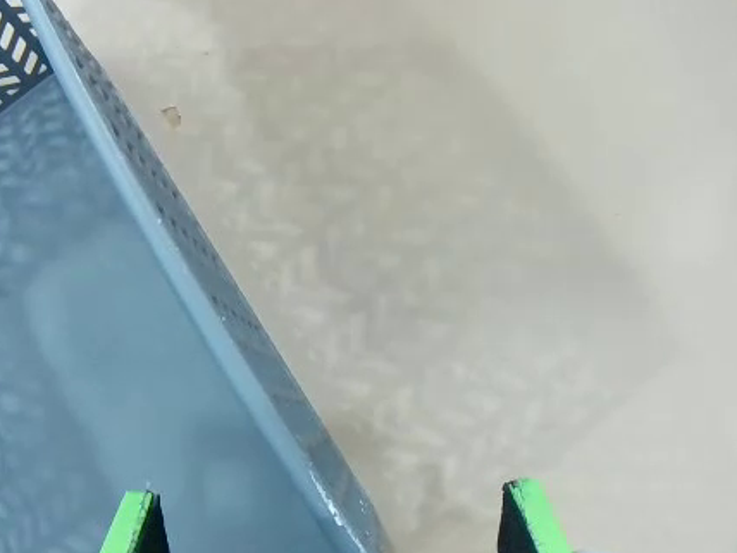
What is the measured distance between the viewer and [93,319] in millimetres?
256

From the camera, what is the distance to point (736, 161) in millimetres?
260

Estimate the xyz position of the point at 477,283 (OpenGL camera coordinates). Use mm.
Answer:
(45, -3, -255)

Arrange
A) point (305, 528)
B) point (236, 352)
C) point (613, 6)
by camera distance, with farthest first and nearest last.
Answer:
1. point (613, 6)
2. point (305, 528)
3. point (236, 352)

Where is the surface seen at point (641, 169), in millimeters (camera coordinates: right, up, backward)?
(124, 49, -261)

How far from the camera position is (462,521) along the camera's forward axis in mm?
236

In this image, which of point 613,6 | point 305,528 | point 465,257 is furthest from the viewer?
point 613,6

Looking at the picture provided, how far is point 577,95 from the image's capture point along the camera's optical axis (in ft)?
0.885

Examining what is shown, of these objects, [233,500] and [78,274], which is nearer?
[233,500]

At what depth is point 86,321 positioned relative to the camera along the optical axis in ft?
0.841

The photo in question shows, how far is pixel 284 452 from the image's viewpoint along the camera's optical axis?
4.82 inches

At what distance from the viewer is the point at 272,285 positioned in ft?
0.851

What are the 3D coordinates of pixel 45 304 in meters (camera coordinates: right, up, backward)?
(-0.148, -0.012, -0.259)

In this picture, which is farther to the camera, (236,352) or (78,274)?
(78,274)

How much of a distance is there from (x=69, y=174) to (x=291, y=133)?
0.109 m

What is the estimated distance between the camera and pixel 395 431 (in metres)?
0.245

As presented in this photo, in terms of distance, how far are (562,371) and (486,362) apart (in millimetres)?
32

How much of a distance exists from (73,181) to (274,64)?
0.111m

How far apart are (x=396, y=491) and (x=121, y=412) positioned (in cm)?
12.1

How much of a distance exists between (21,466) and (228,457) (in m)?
0.102

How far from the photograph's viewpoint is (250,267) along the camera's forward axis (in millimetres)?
261

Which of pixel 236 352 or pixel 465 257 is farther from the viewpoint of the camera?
pixel 465 257

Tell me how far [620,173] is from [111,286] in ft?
0.762
